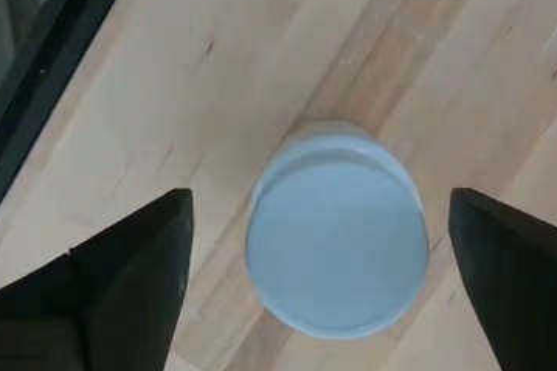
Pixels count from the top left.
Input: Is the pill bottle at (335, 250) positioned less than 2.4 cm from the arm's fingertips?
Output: yes
